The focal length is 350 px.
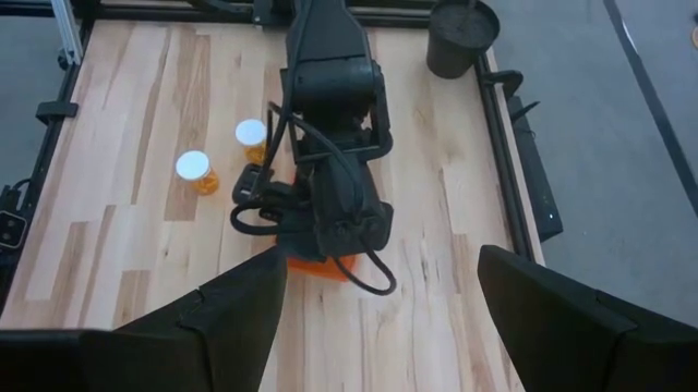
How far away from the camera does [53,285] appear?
0.48 m

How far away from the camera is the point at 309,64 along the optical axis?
0.26 m

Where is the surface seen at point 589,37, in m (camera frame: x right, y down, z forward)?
(1.369, -0.918, 2.002)

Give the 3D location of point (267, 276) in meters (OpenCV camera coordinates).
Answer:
(-0.020, 0.019, 0.087)

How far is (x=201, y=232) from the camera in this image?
1.717ft

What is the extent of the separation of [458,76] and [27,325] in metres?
0.77

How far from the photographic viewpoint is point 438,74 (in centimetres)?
66.7

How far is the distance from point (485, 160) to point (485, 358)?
1.034ft

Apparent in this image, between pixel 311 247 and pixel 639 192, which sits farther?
pixel 639 192

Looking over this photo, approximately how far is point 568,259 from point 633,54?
136.2cm

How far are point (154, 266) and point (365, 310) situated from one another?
307mm

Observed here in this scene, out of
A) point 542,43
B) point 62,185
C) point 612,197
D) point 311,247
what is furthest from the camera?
point 542,43

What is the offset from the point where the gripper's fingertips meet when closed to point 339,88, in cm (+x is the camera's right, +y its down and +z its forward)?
(-1.8, -10.0, 15.5)

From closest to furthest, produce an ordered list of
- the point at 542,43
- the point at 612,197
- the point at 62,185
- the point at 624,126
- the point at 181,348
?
the point at 181,348 < the point at 62,185 < the point at 612,197 < the point at 624,126 < the point at 542,43

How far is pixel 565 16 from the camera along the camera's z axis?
2.06m

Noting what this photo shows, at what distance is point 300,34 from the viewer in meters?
0.26

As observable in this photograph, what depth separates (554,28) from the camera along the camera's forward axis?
2011 mm

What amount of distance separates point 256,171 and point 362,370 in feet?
0.97

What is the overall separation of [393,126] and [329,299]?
31.3cm

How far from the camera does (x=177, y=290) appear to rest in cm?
49.0

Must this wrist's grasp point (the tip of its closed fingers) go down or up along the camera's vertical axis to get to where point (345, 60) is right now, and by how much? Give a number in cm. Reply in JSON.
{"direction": "up", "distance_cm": 12.2}

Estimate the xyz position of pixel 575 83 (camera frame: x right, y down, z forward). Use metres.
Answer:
(1.193, -0.608, 1.856)

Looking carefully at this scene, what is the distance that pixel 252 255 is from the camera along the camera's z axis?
0.52 meters

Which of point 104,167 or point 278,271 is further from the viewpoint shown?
point 104,167

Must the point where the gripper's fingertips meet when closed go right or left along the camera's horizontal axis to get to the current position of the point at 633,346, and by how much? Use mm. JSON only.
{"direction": "right", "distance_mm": 33}

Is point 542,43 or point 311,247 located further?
point 542,43

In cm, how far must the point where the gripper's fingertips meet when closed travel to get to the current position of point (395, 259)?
43.1
